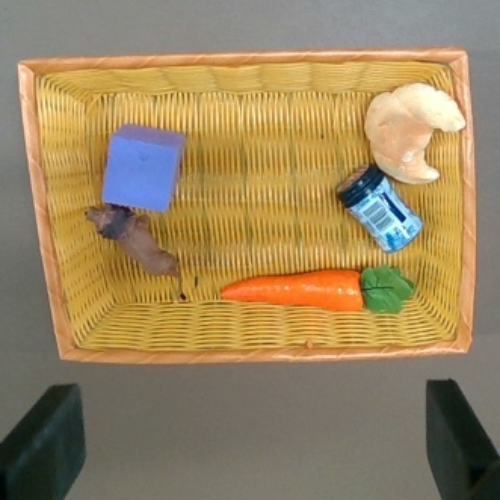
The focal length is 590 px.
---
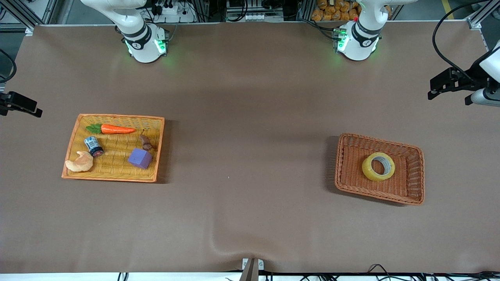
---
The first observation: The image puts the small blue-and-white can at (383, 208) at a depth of 55 cm.
